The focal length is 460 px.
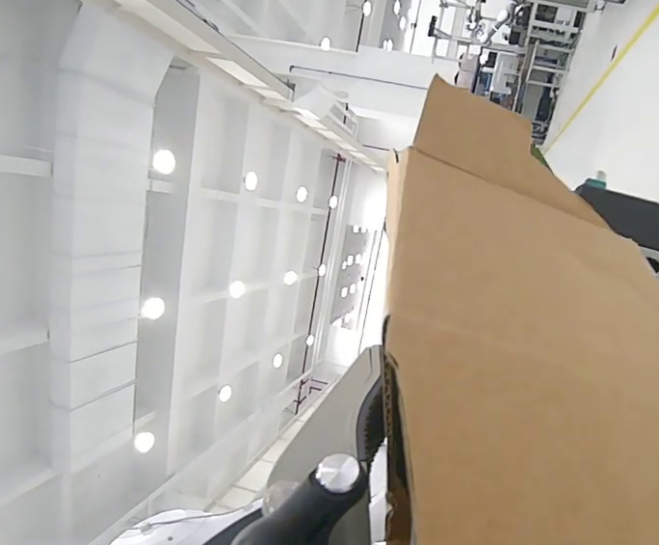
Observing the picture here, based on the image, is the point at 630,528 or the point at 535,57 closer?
the point at 630,528

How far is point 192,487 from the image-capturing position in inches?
203.84

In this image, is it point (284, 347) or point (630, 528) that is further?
point (284, 347)

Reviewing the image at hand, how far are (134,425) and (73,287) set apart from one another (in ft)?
4.73

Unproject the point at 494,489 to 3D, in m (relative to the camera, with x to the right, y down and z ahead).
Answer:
(0.022, 0.029, 0.057)

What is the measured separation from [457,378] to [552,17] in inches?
201.64

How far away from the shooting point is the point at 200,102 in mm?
4816

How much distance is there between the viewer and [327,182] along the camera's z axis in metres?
6.93

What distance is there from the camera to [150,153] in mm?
4768

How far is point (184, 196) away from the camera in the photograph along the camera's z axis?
4.75 m

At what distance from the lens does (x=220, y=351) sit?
17.799 ft

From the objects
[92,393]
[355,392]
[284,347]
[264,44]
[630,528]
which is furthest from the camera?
[284,347]

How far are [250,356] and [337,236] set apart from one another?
7.220ft

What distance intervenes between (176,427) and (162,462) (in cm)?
37.3

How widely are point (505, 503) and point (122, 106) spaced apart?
482.5 centimetres

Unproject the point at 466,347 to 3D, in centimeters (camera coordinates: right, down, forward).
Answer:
(2.4, 1.3, 7.8)

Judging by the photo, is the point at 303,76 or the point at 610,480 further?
the point at 303,76

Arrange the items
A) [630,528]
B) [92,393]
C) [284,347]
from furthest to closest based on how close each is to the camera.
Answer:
1. [284,347]
2. [92,393]
3. [630,528]

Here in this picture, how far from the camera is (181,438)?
508.8cm

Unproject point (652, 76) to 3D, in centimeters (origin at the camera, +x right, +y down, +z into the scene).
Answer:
(165.0, -104.1, 221.4)

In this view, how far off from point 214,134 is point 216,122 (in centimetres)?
11.2

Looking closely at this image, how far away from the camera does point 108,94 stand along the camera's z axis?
4.20 metres

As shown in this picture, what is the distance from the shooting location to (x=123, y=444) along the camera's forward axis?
4.40m
